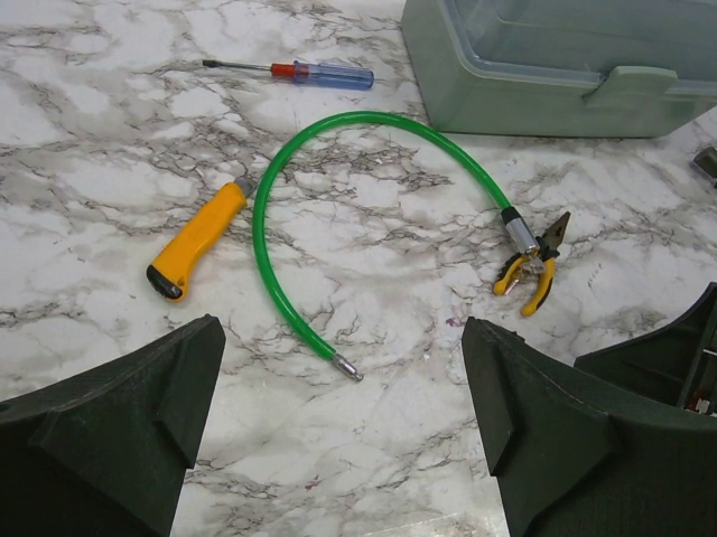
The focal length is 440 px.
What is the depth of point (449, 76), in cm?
46.5
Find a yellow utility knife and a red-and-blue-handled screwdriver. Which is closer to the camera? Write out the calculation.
Yellow utility knife: pixel (196, 241), depth ≈ 38.5 cm
Red-and-blue-handled screwdriver: pixel (325, 75), depth ≈ 50.7 cm
Depths: 38.5 < 50.7
Closer: yellow utility knife
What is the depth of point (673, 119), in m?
0.60
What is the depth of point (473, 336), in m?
0.14
